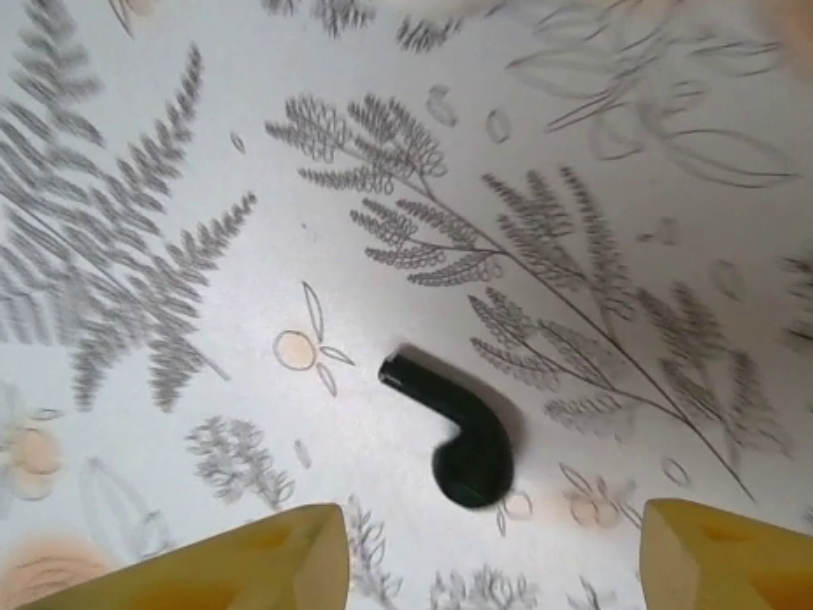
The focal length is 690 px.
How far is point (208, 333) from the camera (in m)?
0.136
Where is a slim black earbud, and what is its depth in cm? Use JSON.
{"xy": [471, 464], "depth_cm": 13.0}
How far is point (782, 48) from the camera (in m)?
0.111
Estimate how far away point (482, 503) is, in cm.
13.1
